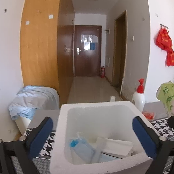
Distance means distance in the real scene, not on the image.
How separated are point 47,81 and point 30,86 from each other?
0.294 meters

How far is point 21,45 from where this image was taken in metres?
1.080

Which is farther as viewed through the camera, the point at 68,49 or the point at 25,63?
the point at 68,49

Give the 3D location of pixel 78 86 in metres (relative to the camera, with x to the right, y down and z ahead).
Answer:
(-0.260, -0.014, 2.854)

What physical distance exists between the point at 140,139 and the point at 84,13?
404.3cm

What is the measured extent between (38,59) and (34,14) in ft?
2.207

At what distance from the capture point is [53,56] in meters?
1.189

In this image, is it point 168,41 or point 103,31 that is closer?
point 168,41

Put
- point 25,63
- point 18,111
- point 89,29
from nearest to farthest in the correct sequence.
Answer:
1. point 18,111
2. point 25,63
3. point 89,29

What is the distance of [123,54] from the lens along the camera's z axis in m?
2.224

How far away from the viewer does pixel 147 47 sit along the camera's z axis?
115.0 centimetres

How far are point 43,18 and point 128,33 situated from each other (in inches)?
61.27

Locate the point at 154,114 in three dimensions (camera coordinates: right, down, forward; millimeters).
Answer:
(326, 136, 387)

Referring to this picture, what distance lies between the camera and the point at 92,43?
3416 millimetres

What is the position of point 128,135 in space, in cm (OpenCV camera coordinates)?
(9.9, 11.7, 20.3)

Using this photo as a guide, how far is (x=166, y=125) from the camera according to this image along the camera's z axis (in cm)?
32.3

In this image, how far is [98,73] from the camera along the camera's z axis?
381.8cm

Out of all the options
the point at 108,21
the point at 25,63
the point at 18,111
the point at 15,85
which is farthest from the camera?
the point at 108,21

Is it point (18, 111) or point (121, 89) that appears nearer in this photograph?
point (18, 111)

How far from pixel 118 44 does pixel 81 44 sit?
4.889ft

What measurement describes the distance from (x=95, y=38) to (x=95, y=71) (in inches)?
51.23

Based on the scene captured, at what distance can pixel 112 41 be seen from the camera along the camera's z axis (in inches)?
104.75

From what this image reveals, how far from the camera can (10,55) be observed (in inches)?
35.71
